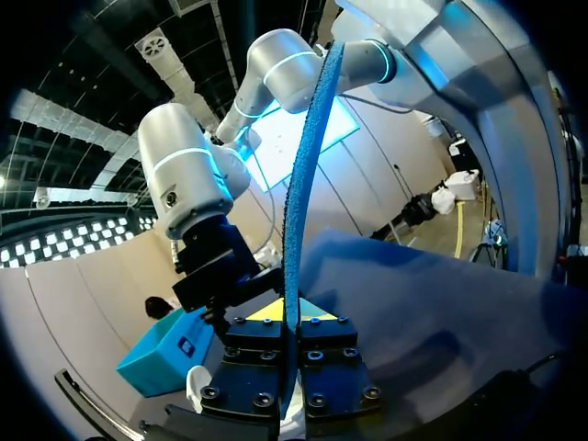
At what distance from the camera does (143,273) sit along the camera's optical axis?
6.415 ft

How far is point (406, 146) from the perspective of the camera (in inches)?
80.19

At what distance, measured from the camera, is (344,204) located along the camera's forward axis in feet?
7.150

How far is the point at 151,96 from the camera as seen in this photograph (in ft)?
8.159

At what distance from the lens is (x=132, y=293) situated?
64.26 inches

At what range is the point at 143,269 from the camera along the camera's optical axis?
1983 mm

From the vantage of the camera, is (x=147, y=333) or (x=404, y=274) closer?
(x=404, y=274)

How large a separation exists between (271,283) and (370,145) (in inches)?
92.36

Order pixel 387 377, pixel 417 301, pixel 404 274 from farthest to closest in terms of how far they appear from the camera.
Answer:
pixel 404 274, pixel 417 301, pixel 387 377

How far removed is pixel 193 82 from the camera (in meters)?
2.957

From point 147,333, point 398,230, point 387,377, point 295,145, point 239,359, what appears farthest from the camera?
point 398,230

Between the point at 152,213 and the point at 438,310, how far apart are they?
23.518 ft

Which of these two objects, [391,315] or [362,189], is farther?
[362,189]

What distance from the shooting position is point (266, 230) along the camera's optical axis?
2.302 meters

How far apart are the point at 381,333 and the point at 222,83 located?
17.152 feet

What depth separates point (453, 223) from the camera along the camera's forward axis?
141.9 centimetres

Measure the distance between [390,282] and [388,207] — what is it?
2123mm

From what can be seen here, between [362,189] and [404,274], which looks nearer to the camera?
[404,274]

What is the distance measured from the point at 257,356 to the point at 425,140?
2.918 metres

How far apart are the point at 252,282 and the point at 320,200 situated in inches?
80.78

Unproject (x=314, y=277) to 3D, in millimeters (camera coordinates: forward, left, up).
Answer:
(597, -70, -164)

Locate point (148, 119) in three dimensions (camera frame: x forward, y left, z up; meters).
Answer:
(0.186, 0.202, 0.148)

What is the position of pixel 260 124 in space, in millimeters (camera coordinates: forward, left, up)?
(1580, 289, 913)
